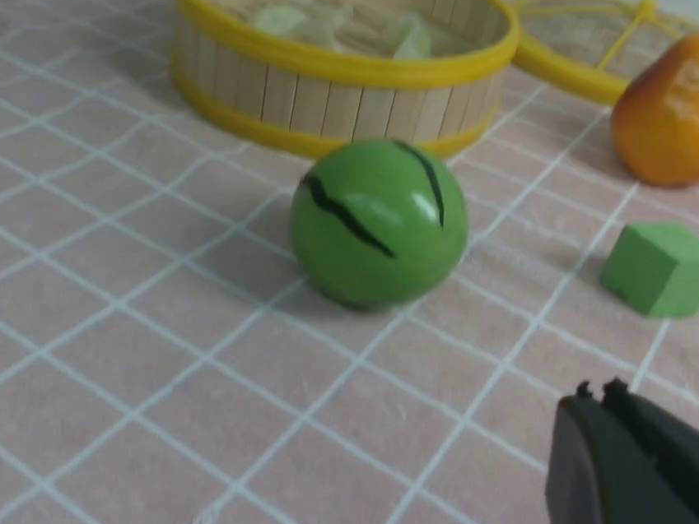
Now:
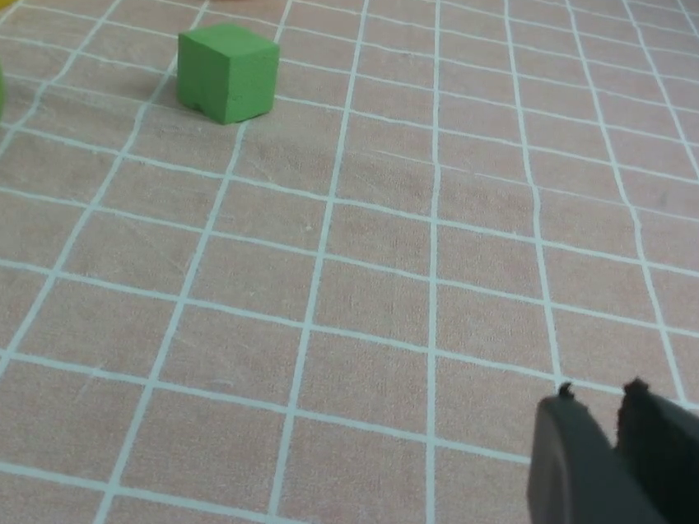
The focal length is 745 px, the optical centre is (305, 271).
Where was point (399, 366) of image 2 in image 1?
out of view
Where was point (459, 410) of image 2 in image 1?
out of view
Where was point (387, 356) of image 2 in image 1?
out of view
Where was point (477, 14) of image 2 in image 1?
out of view
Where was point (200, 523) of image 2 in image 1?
out of view
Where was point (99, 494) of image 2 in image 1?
out of view
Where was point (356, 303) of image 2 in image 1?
out of view
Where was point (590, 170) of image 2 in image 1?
out of view
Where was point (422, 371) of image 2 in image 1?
out of view
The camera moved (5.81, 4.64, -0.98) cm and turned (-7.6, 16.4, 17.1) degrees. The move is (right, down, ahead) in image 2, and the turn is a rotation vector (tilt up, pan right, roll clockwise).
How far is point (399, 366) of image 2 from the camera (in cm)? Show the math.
In image 1: out of view, so can't triangulate
Depth ≈ 26.2 cm
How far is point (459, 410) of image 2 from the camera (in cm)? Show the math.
In image 1: out of view, so can't triangulate
Depth ≈ 25.1 cm
